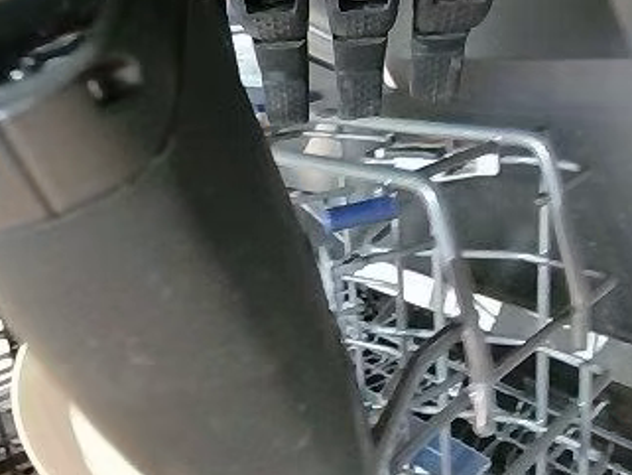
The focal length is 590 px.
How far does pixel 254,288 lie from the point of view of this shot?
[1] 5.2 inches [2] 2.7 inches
2
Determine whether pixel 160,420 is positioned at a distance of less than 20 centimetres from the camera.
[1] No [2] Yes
2
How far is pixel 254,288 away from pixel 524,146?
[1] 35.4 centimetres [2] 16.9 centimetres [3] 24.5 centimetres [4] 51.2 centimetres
2
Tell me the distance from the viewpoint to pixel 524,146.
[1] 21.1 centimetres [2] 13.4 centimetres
1
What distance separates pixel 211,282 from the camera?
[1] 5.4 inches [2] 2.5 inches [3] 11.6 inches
2
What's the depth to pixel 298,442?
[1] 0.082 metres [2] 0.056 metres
1
